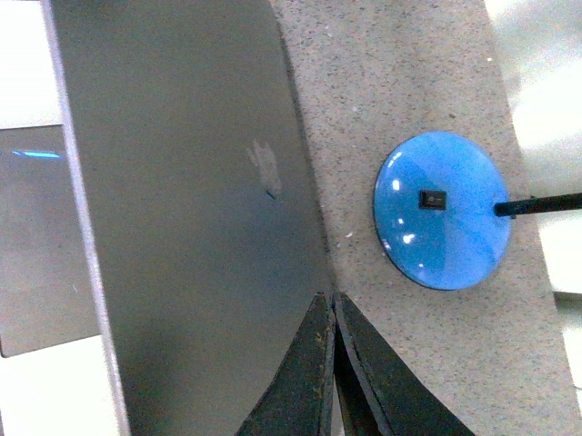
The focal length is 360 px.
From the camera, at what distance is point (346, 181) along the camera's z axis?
296mm

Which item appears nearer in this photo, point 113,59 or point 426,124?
point 113,59

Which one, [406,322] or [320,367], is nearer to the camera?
[320,367]

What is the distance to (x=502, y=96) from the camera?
14.32 inches

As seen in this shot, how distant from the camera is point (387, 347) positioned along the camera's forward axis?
0.251 ft

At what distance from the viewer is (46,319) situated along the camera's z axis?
218 millimetres

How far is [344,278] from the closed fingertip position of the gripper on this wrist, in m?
0.189

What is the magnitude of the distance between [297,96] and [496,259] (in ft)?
0.732

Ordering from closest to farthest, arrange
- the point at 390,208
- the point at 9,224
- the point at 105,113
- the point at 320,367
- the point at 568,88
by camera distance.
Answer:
the point at 320,367 → the point at 105,113 → the point at 9,224 → the point at 390,208 → the point at 568,88

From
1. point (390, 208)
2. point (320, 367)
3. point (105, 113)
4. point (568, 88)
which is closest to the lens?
point (320, 367)

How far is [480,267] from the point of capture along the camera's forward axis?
1.024 feet

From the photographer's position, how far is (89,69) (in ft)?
0.327

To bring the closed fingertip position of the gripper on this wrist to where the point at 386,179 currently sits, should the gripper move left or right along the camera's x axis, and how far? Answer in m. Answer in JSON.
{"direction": "right", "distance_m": 0.070}

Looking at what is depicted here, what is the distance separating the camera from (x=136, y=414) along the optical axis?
9.1cm

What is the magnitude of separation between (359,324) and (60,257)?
21.3cm

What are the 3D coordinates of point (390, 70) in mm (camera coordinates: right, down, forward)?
(89, -137, 324)

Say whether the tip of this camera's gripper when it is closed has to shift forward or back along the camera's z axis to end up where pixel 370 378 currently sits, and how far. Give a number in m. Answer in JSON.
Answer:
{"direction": "back", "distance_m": 0.032}

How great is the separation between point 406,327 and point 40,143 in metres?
0.298

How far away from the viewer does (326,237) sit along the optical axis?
0.934 ft

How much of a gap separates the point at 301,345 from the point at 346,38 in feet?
1.002

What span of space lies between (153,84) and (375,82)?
0.241 meters

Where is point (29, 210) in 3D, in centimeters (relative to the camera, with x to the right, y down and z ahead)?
(-16.2, -0.7, 22.2)

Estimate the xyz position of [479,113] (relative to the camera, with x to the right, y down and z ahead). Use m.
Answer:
(0.184, -0.107, 0.351)

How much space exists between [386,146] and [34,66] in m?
0.264

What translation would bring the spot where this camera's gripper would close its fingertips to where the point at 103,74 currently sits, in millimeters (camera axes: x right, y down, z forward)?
(-62, -65, 3)

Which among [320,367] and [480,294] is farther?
[480,294]

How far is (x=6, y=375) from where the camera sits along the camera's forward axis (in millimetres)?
210
